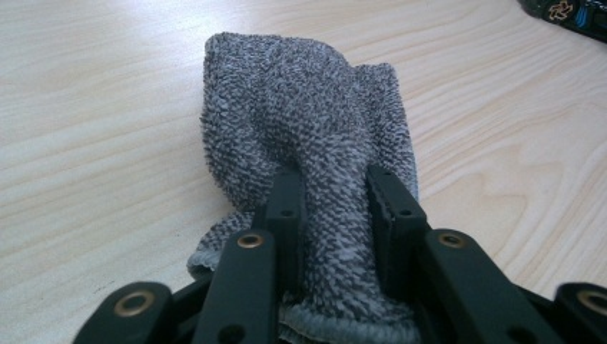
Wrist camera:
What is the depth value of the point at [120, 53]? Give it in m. 0.170
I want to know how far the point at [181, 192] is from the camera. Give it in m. 0.129
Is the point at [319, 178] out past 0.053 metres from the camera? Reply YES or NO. YES
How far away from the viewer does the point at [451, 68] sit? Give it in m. 0.214
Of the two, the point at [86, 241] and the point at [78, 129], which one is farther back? point at [78, 129]
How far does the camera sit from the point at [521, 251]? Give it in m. 0.139
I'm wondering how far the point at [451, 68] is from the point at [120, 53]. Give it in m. 0.208
